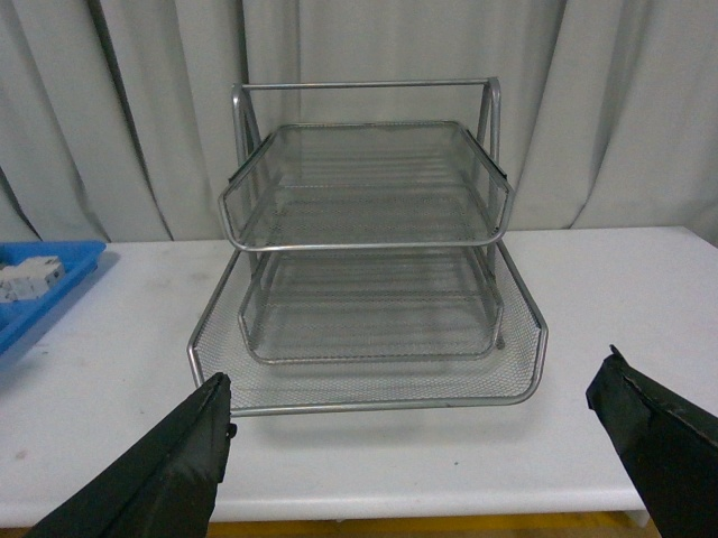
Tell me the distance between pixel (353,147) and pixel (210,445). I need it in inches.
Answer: 23.9 inches
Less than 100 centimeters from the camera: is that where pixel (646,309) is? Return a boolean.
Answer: True
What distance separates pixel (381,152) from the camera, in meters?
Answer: 0.658 meters
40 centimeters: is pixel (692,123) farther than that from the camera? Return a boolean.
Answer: True
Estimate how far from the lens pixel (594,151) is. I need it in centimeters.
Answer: 64.8 centimeters
